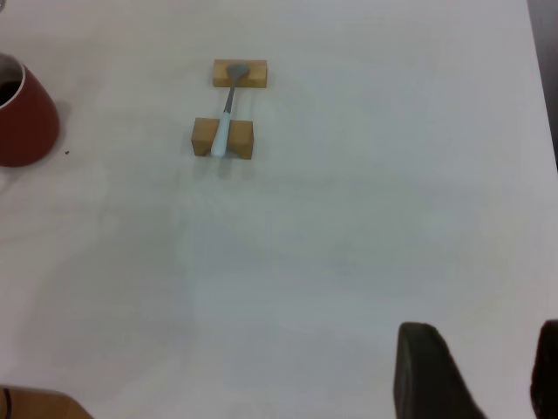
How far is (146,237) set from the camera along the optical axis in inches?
20.94

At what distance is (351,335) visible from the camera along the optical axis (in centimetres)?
48.1

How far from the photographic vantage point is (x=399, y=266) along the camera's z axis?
1.685 ft

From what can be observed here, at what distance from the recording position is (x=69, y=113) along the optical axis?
612mm

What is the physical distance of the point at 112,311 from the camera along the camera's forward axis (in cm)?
49.4

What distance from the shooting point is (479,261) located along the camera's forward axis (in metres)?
0.516

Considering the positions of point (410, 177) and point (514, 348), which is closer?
point (514, 348)

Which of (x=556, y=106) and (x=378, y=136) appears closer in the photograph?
(x=378, y=136)

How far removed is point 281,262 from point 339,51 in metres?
0.294

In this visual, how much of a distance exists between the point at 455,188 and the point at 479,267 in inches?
3.53

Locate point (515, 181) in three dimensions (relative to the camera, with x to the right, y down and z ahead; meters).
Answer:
(0.253, -0.035, 0.561)

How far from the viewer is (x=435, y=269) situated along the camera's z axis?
512 mm

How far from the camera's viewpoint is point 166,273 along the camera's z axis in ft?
1.680

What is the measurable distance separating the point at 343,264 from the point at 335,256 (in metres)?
0.012

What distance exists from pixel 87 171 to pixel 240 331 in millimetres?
244

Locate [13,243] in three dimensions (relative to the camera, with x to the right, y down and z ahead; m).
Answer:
(-0.258, 0.029, 0.530)

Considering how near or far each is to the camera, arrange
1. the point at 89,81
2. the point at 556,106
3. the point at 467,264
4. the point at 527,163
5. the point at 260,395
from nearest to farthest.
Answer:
the point at 260,395
the point at 467,264
the point at 527,163
the point at 89,81
the point at 556,106

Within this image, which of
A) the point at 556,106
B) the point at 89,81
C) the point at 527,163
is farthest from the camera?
the point at 556,106

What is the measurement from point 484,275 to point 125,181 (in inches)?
14.72

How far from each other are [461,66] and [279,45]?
0.222 meters

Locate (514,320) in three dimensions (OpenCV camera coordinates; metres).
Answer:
(0.218, 0.097, 0.487)

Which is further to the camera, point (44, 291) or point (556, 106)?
point (556, 106)

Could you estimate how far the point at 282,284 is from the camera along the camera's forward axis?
506mm
